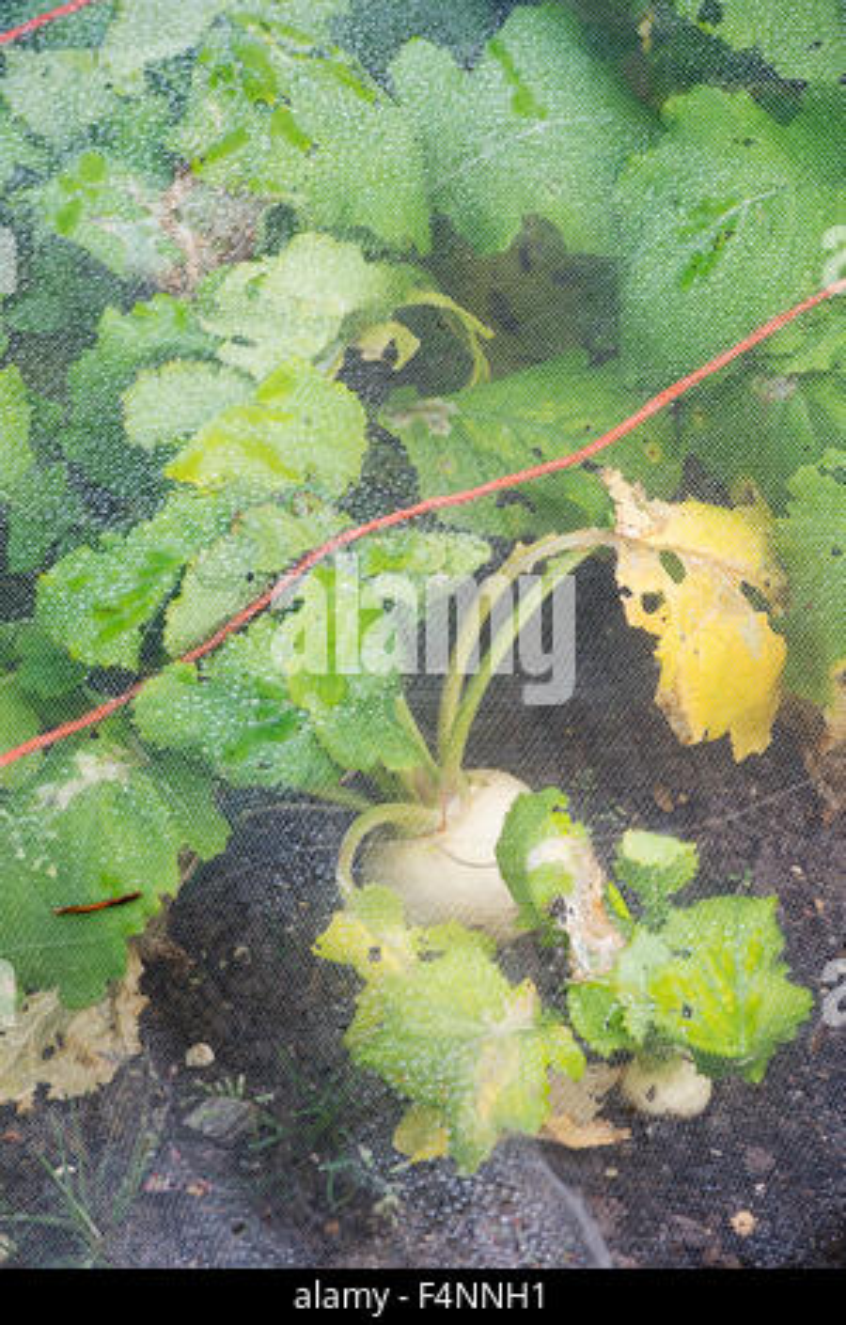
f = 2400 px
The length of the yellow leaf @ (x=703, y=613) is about 140 mm.
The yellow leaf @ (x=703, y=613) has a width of 71 mm.
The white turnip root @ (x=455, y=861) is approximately 80 mm in width.
